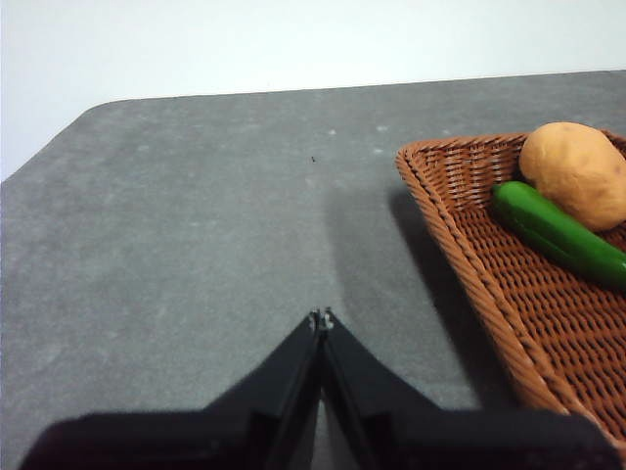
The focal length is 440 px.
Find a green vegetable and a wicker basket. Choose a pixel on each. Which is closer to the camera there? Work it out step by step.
Green vegetable: pixel (549, 230), depth ≈ 31.1 cm
Wicker basket: pixel (555, 327), depth ≈ 26.6 cm
Depths: 26.6 < 31.1
Closer: wicker basket
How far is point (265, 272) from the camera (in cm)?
33.8
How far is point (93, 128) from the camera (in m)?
0.631
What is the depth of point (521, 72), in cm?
76.4
